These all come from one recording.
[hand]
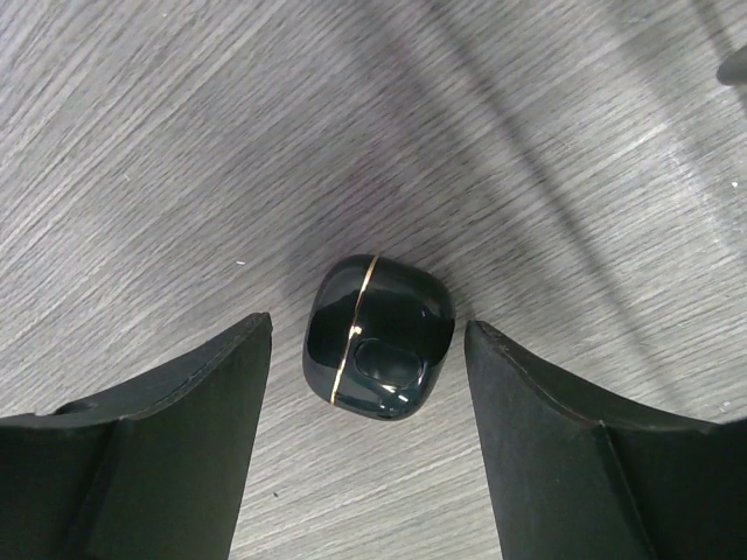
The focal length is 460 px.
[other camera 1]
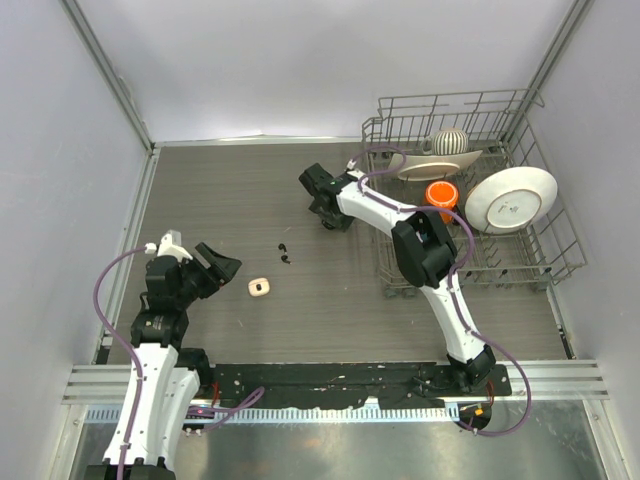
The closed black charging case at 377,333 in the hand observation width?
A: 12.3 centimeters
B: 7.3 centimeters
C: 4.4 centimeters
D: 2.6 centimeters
C
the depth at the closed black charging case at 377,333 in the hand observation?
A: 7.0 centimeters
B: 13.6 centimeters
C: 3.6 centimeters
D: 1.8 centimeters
B
